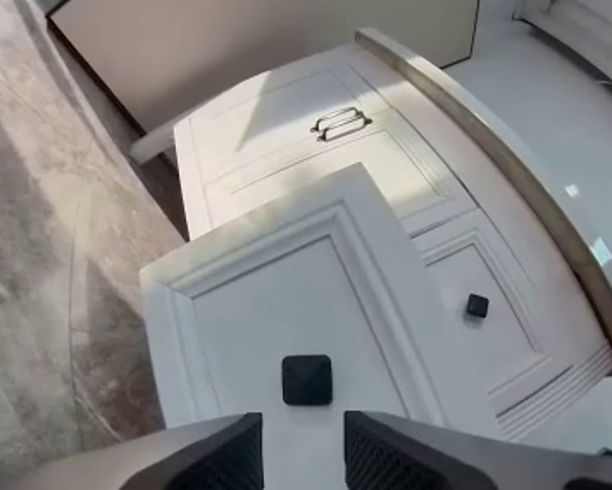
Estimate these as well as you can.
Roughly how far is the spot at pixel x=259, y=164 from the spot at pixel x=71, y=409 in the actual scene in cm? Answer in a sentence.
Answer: The real-world distance between the spot at pixel x=259, y=164 and the spot at pixel x=71, y=409 is approximately 54.1 cm.
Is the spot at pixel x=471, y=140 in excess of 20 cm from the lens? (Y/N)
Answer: Y
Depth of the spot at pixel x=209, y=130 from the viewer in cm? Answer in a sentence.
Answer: Seen from the camera, the spot at pixel x=209, y=130 lies at a depth of 65.6 cm.
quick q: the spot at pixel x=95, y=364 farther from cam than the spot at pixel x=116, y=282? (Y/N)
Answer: N
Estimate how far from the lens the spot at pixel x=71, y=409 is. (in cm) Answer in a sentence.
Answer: The distance from the camera to the spot at pixel x=71, y=409 is 23.1 cm.
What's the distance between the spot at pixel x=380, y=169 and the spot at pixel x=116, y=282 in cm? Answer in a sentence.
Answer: The distance of the spot at pixel x=380, y=169 from the spot at pixel x=116, y=282 is about 55.5 cm.
